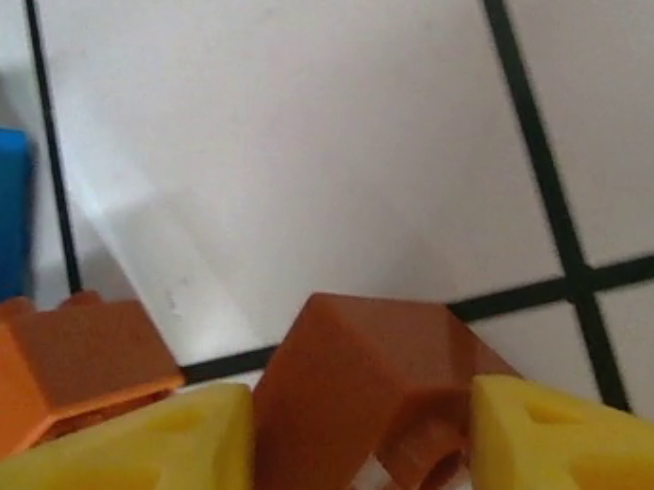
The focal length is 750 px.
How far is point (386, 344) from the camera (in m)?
0.093
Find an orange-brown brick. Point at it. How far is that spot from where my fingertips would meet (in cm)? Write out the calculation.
Where the fingertips would meet: pixel (360, 421), depth ≈ 9.3 cm
Orange-brown brick: pixel (364, 413), depth ≈ 8.8 cm
Forward = object depth − fingertip depth = 8.8 − 9.3 = -0.5 cm
Right of the fingertips ≈ 0.0 cm
Down from the fingertips ≈ -0.3 cm
Total distance = √(forward² + right² + down²) = √((-0.5)² + 0.0² + (-0.3)²) = 0.6 cm
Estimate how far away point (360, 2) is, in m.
0.130
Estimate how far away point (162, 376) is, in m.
0.133
